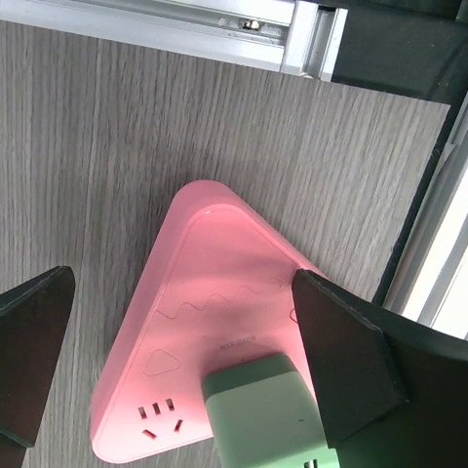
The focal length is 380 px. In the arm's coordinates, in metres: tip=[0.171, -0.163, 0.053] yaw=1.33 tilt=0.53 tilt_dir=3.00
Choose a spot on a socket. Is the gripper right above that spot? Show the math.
Socket: pixel (211, 309)
Going straight down, the gripper lands at: (180, 279)
Error right in the picture ≈ 0.012 m
Error up in the picture ≈ -0.011 m
Picture right, in the arm's axes = (cos(yaw), sin(yaw)) = (cos(1.33), sin(1.33)) = (0.238, 0.971)
Picture up, in the arm's axes = (-sin(yaw), cos(yaw)) = (-0.971, 0.238)
Move = error right × picture right + error up × picture up = 0.012 × (0.238, 0.971) + (-0.011) × (-0.971, 0.238) = (0.014, 0.009) m
Target = tip + move = (0.171, -0.163) + (0.014, 0.009) = (0.185, -0.154) m
Distance to move = √(0.014² + 0.009²) = 0.017 m
Lined up (within 0.02 m)? 0.017 < 0.02, so yes
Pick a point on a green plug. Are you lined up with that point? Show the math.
Green plug: pixel (260, 405)
Going straight down, the gripper lands at: (180, 279)
Error right in the picture ≈ 0.032 m
Error up in the picture ≈ -0.044 m
Picture right, in the arm's axes = (cos(yaw), sin(yaw)) = (cos(1.33), sin(1.33)) = (0.238, 0.971)
Picture up, in the arm's axes = (-sin(yaw), cos(yaw)) = (-0.971, 0.238)
Move = error right × picture right + error up × picture up = 0.032 × (0.238, 0.971) + (-0.044) × (-0.971, 0.238) = (0.050, 0.021) m
Target = tip + move = (0.171, -0.163) + (0.050, 0.021) = (0.221, -0.142) m
Distance to move = √(0.050² + 0.021²) = 0.054 m
Lined up (within 0.02 m)? 0.054 ≥ 0.02, so no
